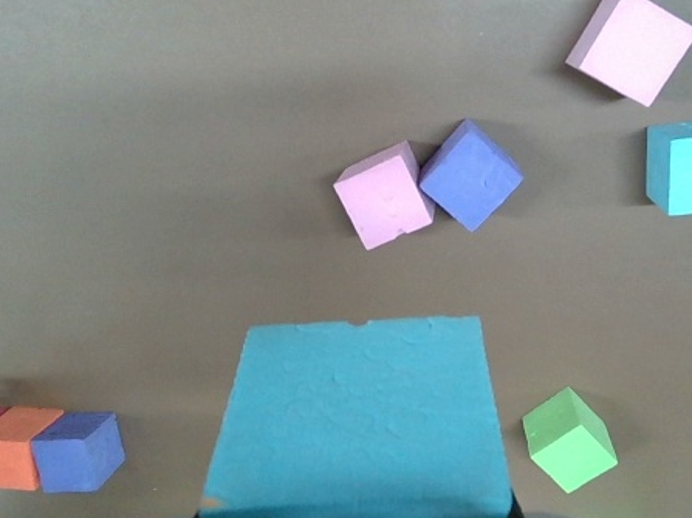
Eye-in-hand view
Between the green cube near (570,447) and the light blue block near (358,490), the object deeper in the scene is the green cube.
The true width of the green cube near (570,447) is 7.8 cm.
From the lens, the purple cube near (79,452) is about 60.7 cm away.
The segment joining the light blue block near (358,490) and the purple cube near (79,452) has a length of 61.2 cm.
